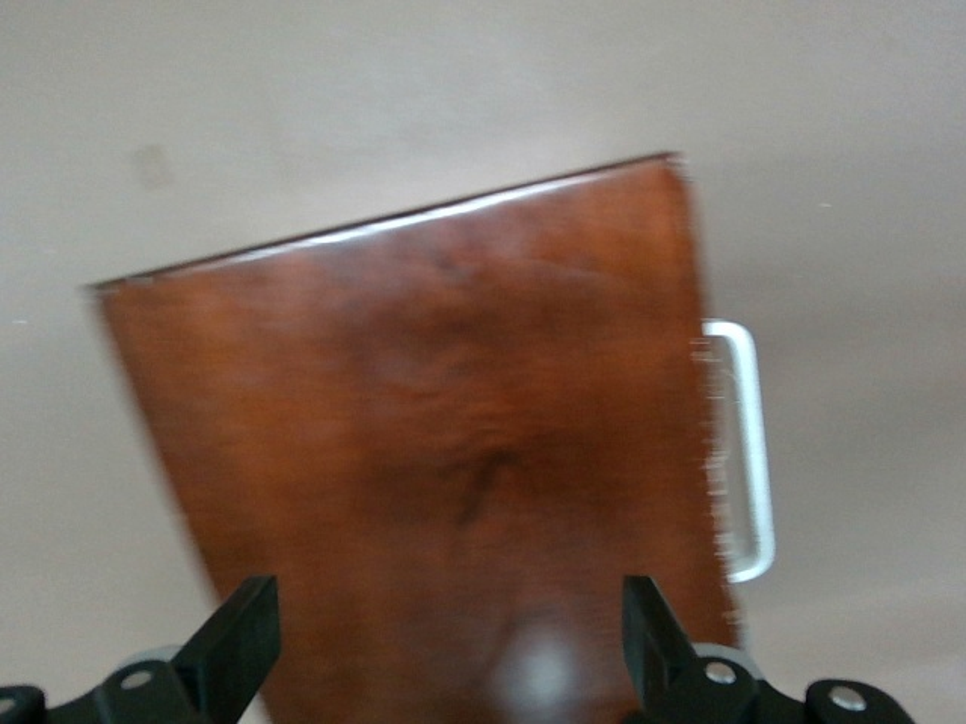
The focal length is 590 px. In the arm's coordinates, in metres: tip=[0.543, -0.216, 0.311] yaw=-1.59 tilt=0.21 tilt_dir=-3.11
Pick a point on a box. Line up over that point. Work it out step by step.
Box: pixel (439, 454)
Spot straight below the gripper: (462, 432)
Error right in the picture ≈ -0.011 m
Error up in the picture ≈ -0.011 m
Picture right, in the arm's axes = (cos(yaw), sin(yaw)) = (cos(-1.59), sin(-1.59)) = (-0.019, -1.000)
Picture up, in the arm's axes = (-sin(yaw), cos(yaw)) = (1.000, -0.019)
Move = error right · picture right + error up · picture up = -0.011 · (-0.019, -1.000) + (-0.011) · (1.000, -0.019) = (-0.011, 0.011) m
Target = tip + move = (0.543, -0.216) + (-0.011, 0.011) = (0.532, -0.205) m
Length of the move = √((-0.011)² + 0.011²) = 0.016 m
Lined up before the move (within 0.02 m)? 0.016 < 0.02, so yes
